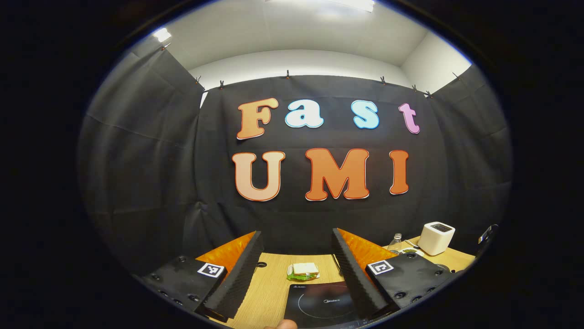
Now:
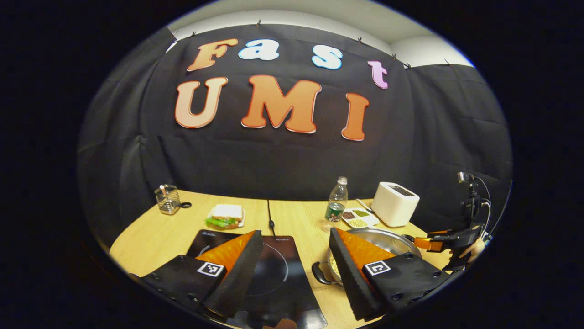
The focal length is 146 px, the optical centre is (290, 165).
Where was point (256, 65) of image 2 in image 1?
[306, 134]
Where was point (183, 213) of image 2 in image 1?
[262, 271]
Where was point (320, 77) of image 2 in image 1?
[364, 140]
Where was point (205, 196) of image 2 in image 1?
[275, 255]
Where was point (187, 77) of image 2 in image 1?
[239, 147]
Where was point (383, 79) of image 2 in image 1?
[414, 122]
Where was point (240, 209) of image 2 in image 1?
[314, 265]
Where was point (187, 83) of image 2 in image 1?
[242, 154]
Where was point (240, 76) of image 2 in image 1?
[295, 150]
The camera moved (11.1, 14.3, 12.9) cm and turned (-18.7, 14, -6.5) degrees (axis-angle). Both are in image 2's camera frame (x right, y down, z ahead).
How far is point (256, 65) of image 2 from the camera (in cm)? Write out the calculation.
Match in image 1: (306, 134)
Lens distortion: too large to triangulate
Depth by eye: about 53.6 cm
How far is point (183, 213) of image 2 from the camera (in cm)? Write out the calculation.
Match in image 1: (262, 271)
Lens distortion: too large to triangulate
Depth by eye: about 41.5 cm
